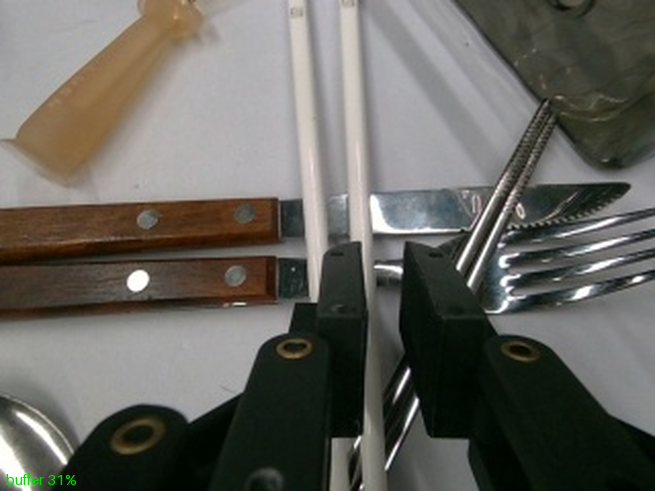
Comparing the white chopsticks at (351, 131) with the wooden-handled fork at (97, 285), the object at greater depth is the white chopsticks.
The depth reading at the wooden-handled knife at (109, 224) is thirteen centimetres.
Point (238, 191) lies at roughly fourteen centimetres from the camera.
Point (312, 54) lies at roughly sixteen centimetres from the camera.
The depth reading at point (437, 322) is seven centimetres.
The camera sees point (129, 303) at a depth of twelve centimetres.
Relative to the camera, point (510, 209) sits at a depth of thirteen centimetres.
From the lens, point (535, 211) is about thirteen centimetres away.
